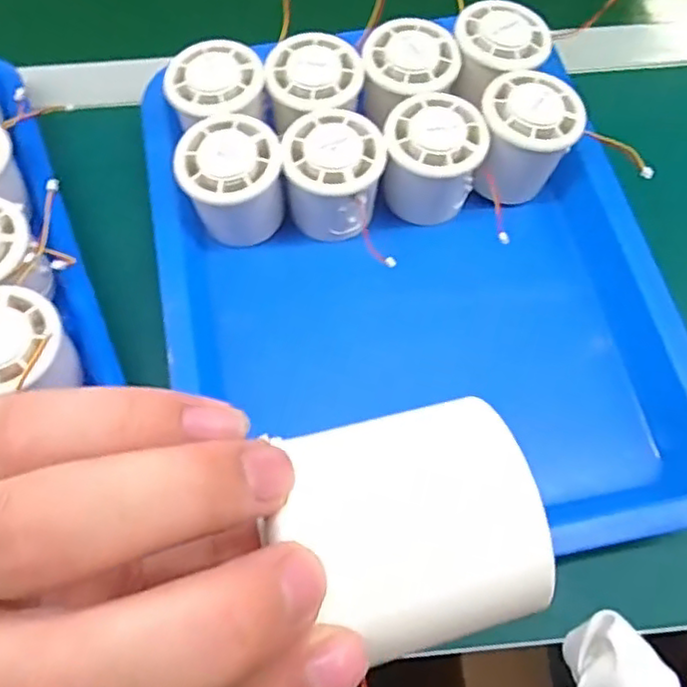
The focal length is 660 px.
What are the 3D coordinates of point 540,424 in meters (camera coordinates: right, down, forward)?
(0.110, 0.045, 0.377)

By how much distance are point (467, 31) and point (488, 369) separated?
20.0 centimetres

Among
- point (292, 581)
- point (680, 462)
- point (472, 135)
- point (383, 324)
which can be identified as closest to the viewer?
point (292, 581)

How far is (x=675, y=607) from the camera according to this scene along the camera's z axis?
1.094 feet

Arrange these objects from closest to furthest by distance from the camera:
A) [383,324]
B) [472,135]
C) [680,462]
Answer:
1. [680,462]
2. [472,135]
3. [383,324]

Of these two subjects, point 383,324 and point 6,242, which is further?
point 383,324

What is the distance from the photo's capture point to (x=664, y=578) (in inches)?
13.41

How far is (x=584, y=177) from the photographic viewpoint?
383 millimetres

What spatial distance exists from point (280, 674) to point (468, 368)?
29.0 cm

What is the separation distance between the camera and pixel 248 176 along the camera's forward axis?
1.141 feet

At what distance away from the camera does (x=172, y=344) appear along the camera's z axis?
339 millimetres

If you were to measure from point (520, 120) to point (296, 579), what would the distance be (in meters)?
0.313

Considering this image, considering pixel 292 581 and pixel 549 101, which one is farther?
pixel 549 101

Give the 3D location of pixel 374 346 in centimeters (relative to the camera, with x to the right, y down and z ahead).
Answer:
(1.9, 0.2, 40.1)

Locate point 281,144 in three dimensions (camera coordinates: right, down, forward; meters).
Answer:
(-0.034, -0.109, 0.360)

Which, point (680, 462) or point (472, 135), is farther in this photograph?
point (472, 135)

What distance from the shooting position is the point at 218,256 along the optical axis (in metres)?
0.386

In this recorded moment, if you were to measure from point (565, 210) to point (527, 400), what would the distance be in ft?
0.369

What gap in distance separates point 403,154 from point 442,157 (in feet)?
0.070

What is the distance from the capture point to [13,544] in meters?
0.100

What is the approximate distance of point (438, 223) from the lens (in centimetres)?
40.4

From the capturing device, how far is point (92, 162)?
16.96 inches

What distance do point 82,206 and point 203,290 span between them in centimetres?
11.5
